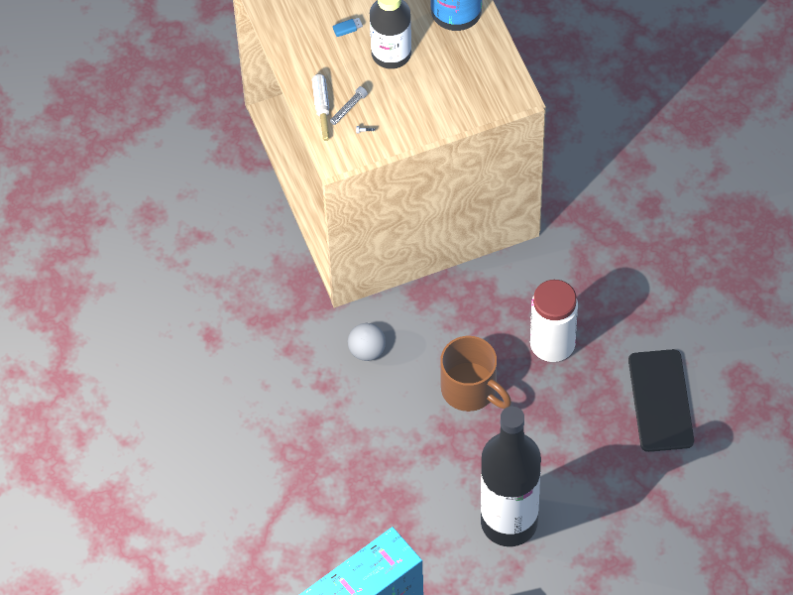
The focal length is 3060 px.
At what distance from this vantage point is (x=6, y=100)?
173.18 inches

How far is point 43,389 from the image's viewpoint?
13.674 feet

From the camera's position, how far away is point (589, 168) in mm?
4324

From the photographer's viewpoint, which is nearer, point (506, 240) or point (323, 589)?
point (323, 589)

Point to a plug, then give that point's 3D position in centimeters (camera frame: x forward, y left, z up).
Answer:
[347,27], at (404.8, 6.5, 35.7)

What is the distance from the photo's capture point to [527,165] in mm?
4093

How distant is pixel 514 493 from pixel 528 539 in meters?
0.163

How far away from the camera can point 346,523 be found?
13.322 feet

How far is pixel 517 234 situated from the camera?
13.923 ft

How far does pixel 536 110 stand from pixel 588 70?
0.433 metres

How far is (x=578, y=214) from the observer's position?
428.7cm

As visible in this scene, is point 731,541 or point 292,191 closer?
point 731,541

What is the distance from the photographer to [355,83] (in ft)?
13.177

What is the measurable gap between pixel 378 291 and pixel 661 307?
391mm

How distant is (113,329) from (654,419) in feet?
2.467

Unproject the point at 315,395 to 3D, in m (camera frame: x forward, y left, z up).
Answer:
(4.155, 0.110, -0.132)

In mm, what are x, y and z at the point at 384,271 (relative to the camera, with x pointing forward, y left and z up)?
(4188, 17, 36)

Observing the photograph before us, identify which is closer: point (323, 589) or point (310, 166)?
point (323, 589)

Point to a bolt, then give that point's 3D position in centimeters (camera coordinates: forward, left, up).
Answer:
(349,104), at (398.7, 6.1, 25.1)
